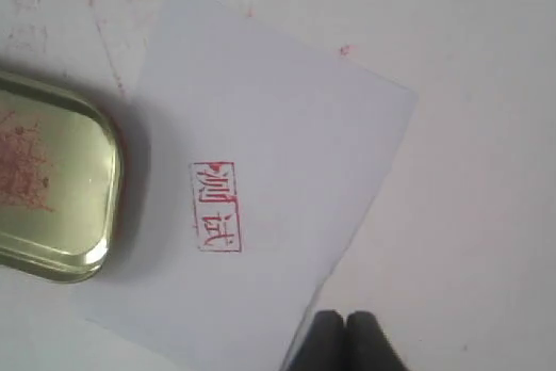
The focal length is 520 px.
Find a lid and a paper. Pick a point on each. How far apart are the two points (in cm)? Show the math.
Lid: pixel (53, 180), depth ≈ 23.4 cm
Paper: pixel (266, 192), depth ≈ 22.2 cm
Difference across the image ≈ 9.5 cm
Depth difference = 23.4 − 22.2 = 1.2 cm
Total distance = √(difference across the image² + depth difference²) = √(9.5² + 1.2²) = 9.6 cm
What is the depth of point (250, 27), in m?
0.21
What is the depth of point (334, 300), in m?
0.23
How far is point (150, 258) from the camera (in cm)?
23.7
